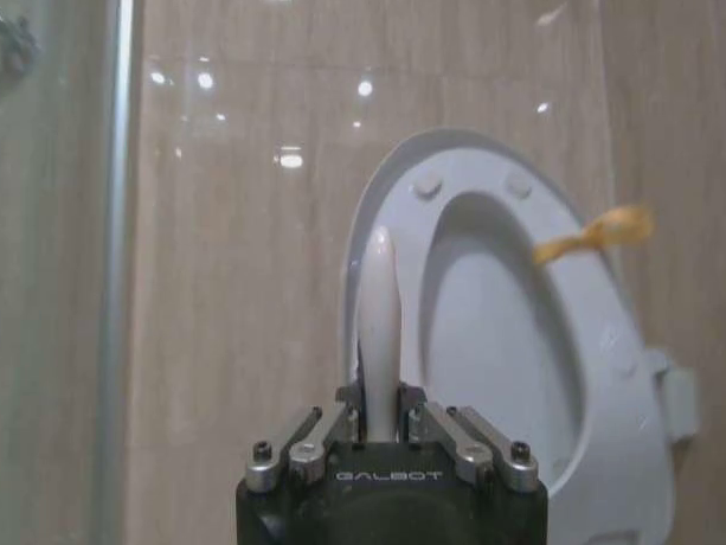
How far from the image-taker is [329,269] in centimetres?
78.8

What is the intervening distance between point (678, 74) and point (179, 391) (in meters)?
1.088

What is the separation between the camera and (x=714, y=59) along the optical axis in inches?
27.39

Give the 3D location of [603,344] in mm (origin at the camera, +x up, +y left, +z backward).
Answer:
(-66, -293, -464)

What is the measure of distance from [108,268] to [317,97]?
1.608 ft

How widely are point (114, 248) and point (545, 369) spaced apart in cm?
74.1

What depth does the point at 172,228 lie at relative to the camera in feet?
2.526

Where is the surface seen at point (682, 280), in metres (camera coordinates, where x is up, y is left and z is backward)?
(-0.011, -0.634, -0.751)

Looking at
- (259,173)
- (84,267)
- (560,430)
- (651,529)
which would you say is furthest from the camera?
(259,173)

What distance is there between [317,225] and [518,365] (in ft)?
1.473

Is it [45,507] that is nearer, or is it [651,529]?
[651,529]

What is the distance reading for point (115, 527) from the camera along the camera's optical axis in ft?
2.153

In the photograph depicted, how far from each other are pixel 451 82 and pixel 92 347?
2.737 feet

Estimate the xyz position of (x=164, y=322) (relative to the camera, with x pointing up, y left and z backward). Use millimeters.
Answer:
(-73, 385, -733)

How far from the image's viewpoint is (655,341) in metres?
0.794

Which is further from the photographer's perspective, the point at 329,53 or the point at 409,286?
the point at 329,53

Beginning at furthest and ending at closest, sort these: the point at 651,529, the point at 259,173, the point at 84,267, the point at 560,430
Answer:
the point at 259,173, the point at 84,267, the point at 560,430, the point at 651,529

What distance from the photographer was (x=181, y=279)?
0.753m

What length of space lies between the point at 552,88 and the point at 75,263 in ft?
3.368

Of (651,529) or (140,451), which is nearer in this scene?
(651,529)

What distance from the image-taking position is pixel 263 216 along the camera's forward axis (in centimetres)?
79.6

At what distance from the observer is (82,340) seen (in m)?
0.631

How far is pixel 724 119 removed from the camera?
67.9cm
